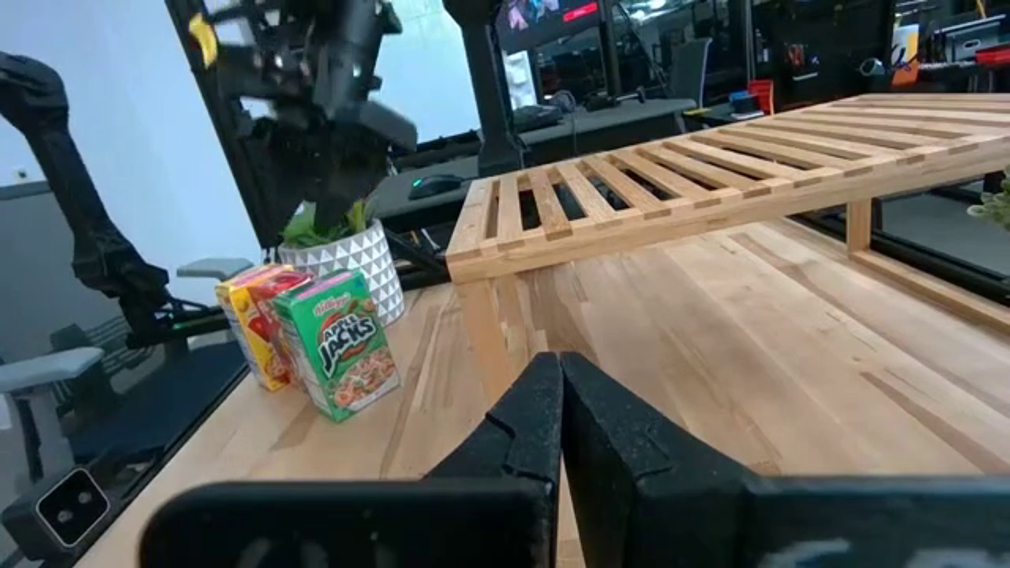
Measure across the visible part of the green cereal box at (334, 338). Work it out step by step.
True size ≈ 12.6 cm
Edges: (315, 283), (359, 409)
Size in the image = √((359 − 315)² + (409 − 283)²) = 133 px
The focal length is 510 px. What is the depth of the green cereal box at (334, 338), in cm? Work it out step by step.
Depth = focal length × true size ÷ size in the image = 510 × 12.6 ÷ 133 = 48.3 cm
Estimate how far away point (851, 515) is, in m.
0.03
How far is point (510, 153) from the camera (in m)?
0.70
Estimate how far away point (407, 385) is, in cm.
50.5
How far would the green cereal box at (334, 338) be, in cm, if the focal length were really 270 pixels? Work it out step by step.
Depth = focal length × true size ÷ size in the image = 270 × 12.6 ÷ 133 = 25.6 cm
